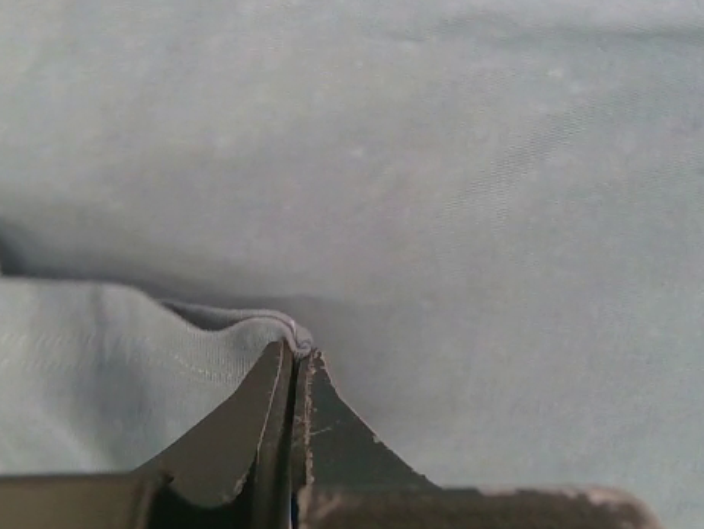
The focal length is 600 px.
(1) What distance separates the spot at pixel (654,98) from the camera? A rough figure will do.
Solution: 16 cm
(2) Does the spot at pixel (407,92) fall at a range of less than 8.5 cm from the camera? Write 1 for yes and 0 for no.
Solution: 0
(3) Please give distance of the spot at pixel (622,3) from the spot at pixel (607,247). A rough figure will do.
Solution: 6 cm
(4) How far is the spot at pixel (349,131) from where the picture was taken? A rough figure will do.
Solution: 16 cm
(5) Please compute the straight-line distance between the spot at pixel (654,98) and the spot at pixel (183,137). A rough figure will do.
Solution: 12 cm
(6) is the spot at pixel (229,266) further away than 8 cm from cam
Write 1 for yes and 0 for no.
Solution: 1
